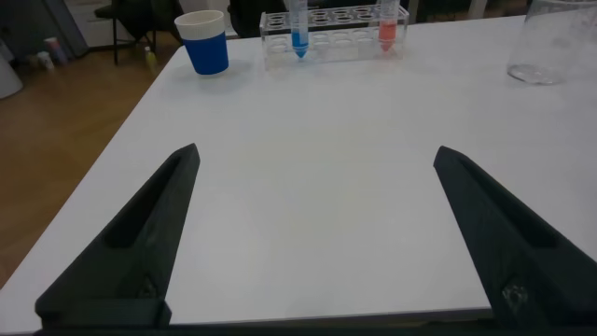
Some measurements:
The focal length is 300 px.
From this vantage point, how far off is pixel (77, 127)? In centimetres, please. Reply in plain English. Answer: The estimated depth of pixel (77, 127) from the camera is 181.1 cm.
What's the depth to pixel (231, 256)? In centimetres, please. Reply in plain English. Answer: Looking through the camera, pixel (231, 256) is about 25.7 cm away.
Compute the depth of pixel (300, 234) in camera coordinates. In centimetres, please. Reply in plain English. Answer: Pixel (300, 234) has a depth from the camera of 26.7 cm.
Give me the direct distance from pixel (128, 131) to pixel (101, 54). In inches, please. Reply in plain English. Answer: The distance from pixel (128, 131) to pixel (101, 54) is 115.1 in.
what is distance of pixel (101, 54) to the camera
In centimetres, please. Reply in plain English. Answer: Pixel (101, 54) sits 271.0 cm from the camera.
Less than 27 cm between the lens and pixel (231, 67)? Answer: no
